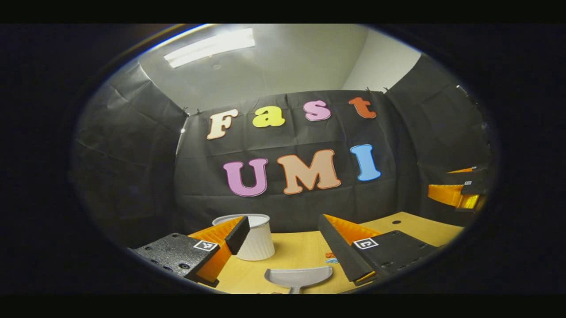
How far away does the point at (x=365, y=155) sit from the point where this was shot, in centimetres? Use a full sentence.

Looking through the camera, the point at (x=365, y=155) is about 80.2 centimetres away.

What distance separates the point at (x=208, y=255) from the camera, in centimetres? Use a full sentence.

The distance between the lens and the point at (x=208, y=255) is 5.4 centimetres.

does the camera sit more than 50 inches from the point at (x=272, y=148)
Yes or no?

No

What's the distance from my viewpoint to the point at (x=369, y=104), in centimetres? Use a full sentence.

The range from the camera to the point at (x=369, y=104) is 81.6 centimetres.

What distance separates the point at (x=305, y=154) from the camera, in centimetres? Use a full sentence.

Measured from the camera, the point at (x=305, y=154) is 84.5 centimetres away.

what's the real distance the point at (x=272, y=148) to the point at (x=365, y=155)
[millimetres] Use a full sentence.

The Euclidean distance from the point at (x=272, y=148) to the point at (x=365, y=155) measures 608 millimetres.

